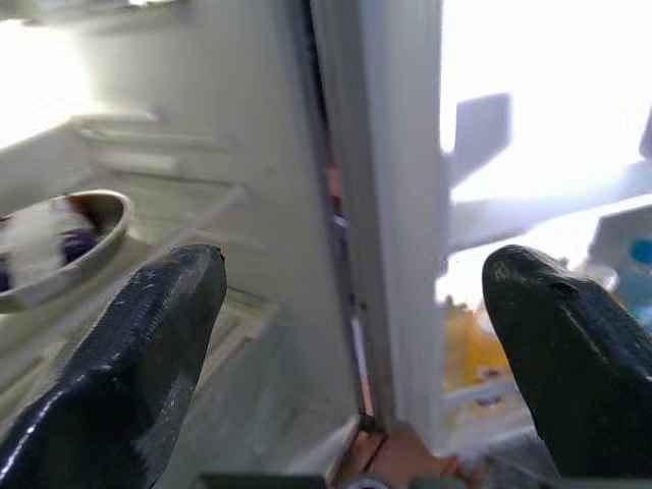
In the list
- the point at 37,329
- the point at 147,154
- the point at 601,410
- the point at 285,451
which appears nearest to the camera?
the point at 601,410

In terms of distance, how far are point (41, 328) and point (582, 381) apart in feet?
1.149

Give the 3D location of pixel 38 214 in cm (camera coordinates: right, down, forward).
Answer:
(-27.0, -2.7, 38.5)

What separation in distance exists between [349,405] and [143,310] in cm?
60.8

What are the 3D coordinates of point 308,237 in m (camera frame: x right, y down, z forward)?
(-0.023, -0.006, 0.445)

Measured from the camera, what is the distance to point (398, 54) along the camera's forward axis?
0.922 feet

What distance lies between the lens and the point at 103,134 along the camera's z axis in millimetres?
519

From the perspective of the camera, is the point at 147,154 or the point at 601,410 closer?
the point at 601,410

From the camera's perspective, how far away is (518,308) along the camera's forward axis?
8.6cm

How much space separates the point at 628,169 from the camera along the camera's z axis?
1.328 feet

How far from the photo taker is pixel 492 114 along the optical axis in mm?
362

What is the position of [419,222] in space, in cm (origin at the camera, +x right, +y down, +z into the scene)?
(7.4, -1.7, 34.2)

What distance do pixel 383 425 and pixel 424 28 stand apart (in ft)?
1.864

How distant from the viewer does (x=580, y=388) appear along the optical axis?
68 millimetres

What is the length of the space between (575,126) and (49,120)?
0.591 meters

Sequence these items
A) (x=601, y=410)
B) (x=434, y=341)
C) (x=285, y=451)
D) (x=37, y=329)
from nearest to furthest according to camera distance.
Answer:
1. (x=601, y=410)
2. (x=37, y=329)
3. (x=434, y=341)
4. (x=285, y=451)

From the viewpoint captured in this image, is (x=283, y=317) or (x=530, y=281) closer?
(x=530, y=281)

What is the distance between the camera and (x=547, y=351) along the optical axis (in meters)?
0.076

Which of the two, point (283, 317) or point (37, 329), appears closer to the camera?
point (37, 329)

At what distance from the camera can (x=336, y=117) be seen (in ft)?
1.129

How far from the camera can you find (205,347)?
94 millimetres

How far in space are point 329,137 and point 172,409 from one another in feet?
1.045

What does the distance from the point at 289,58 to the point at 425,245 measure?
0.610 feet
